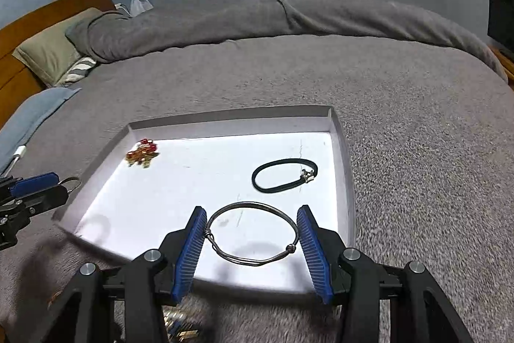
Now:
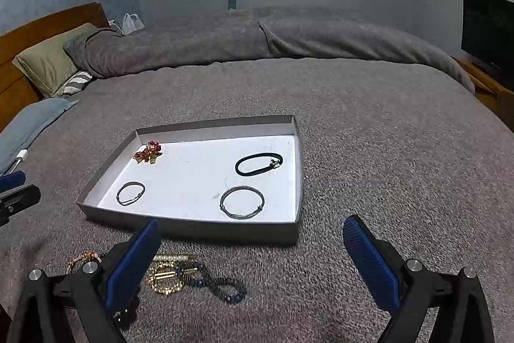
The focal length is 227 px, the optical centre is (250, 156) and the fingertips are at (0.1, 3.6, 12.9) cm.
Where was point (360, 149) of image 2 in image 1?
[414, 154]
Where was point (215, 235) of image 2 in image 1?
[223, 291]
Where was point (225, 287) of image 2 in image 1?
out of view
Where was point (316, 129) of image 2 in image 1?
[357, 124]
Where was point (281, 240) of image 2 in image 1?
[317, 303]
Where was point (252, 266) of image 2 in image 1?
[274, 339]
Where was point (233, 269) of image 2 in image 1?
[247, 340]
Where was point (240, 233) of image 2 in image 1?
[258, 296]
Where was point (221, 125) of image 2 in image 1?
[235, 117]
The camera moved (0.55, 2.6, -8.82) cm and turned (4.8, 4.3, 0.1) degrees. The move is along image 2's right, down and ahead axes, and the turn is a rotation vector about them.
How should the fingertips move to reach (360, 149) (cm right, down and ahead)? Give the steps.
In image 1: (414, 154)
Lens distortion: too large to triangulate
Depth ≈ 30.1 cm
Right of the camera ≈ 15.9 cm
Down from the camera ≈ -1.1 cm
Offset = (right, down, depth) − fingertips = (15.9, -1.1, 30.1) − (0.1, 3.6, 12.9) = (15.8, -4.7, 17.2) cm
If I closed now, would that point be between the fingertips? no
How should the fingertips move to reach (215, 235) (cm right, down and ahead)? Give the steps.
In image 1: (223, 291)
Lens distortion: too large to triangulate
Depth ≈ 21.2 cm
Right of the camera ≈ -3.4 cm
Down from the camera ≈ 7.8 cm
Offset = (right, down, depth) − fingertips = (-3.4, 7.8, 21.2) − (0.1, 3.6, 12.9) = (-3.5, 4.2, 8.3) cm
If I closed now, would that point be between the fingertips? no
